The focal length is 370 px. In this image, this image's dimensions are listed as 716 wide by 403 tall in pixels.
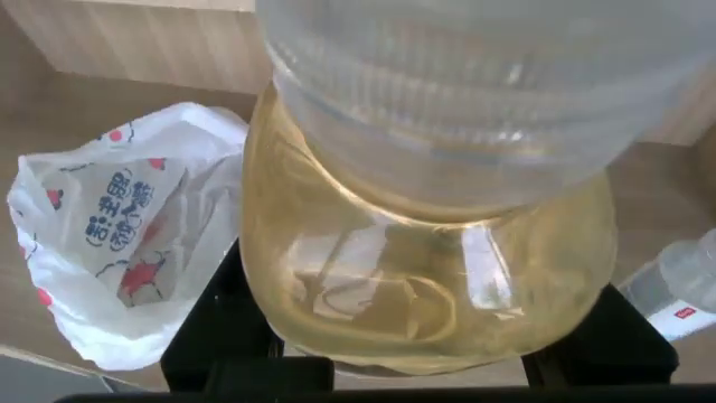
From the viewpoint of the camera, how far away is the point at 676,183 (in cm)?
47.0

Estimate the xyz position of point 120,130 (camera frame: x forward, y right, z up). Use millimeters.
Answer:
(443, -290, 86)

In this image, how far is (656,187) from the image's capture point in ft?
1.53

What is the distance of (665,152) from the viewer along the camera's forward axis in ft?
1.65

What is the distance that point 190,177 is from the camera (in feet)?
1.70

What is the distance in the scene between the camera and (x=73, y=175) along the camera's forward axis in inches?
16.38

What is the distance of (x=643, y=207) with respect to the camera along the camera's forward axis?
449 mm

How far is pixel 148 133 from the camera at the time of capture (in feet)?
1.51

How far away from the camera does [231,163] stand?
0.51 m

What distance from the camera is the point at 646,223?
0.43 meters

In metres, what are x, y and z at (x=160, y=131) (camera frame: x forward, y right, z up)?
(0.464, -0.251, 0.088)

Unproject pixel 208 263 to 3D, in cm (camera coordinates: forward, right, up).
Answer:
(44.7, -18.2, -7.9)
